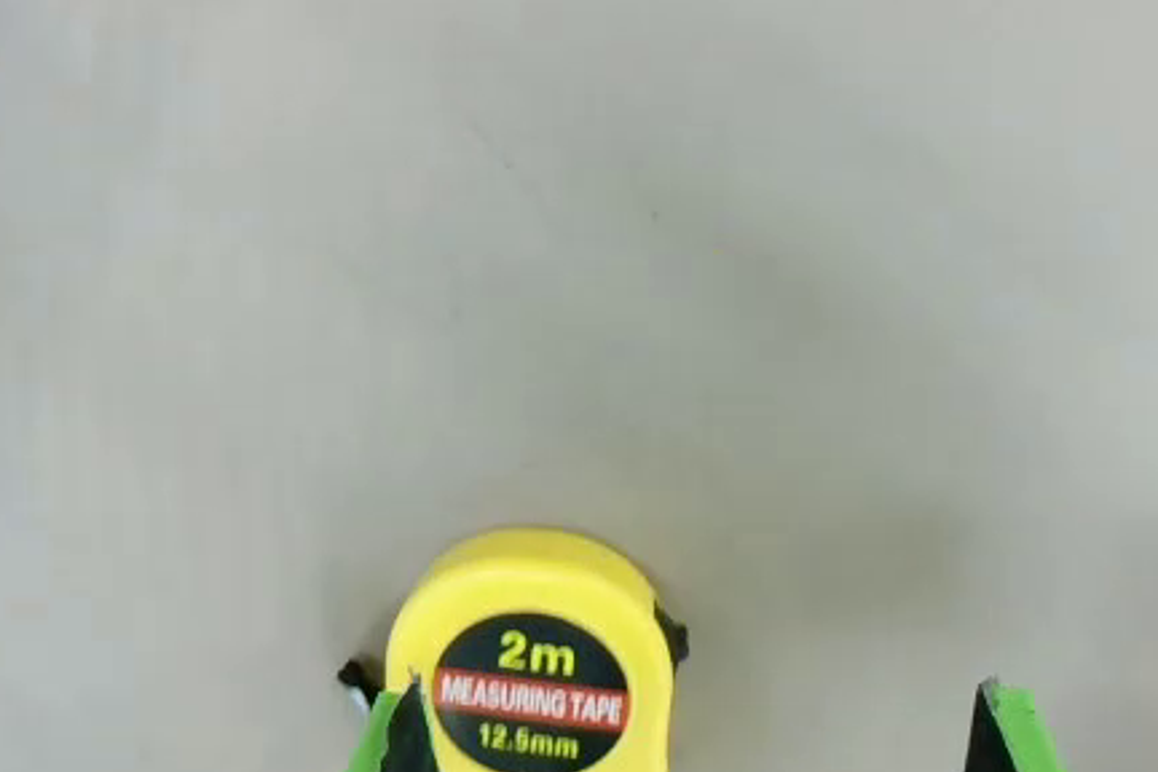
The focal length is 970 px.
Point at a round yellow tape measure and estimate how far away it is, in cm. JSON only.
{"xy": [540, 644], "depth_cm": 18.2}
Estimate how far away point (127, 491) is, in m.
0.193
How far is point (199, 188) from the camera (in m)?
0.179
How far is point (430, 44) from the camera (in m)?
0.175
